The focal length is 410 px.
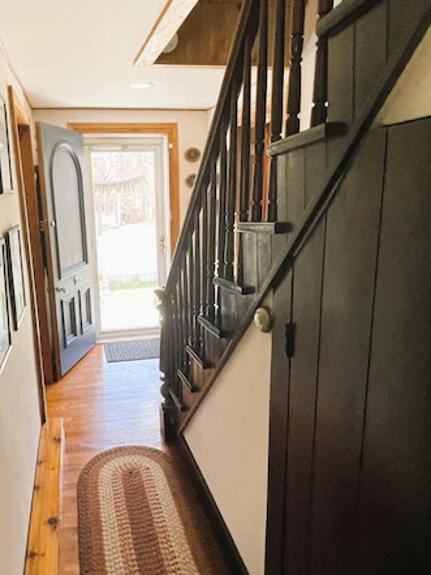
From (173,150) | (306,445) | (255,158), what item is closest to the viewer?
(306,445)

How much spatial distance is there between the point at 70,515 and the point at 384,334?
6.14 ft

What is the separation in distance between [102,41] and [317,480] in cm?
219

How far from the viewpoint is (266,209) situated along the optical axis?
142cm

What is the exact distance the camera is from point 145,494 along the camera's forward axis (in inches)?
84.2

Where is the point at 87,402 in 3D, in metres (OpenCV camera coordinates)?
(-1.02, 0.89, 3.08)

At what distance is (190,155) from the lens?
4.21 m

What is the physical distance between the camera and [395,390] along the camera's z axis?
2.64 ft

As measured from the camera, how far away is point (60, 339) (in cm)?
337

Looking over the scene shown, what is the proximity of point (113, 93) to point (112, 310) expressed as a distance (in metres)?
2.22

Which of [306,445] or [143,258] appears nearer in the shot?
[306,445]

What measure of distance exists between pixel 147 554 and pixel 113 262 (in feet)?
9.99

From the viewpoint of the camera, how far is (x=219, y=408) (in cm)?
179

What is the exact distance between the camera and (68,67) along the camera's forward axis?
246cm

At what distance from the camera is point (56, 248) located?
3270mm

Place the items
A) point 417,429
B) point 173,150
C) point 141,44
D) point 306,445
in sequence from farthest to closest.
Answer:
point 173,150 > point 141,44 > point 306,445 > point 417,429

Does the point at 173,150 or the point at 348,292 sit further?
the point at 173,150

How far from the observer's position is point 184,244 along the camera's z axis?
6.75 ft

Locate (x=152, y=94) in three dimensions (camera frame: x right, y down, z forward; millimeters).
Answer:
(-549, -1585, 3373)

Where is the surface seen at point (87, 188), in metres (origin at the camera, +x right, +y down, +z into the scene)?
(-1.32, -1.00, 4.00)

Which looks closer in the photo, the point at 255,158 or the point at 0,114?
the point at 255,158

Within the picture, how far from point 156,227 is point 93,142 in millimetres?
1064

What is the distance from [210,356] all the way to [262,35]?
3.99 feet
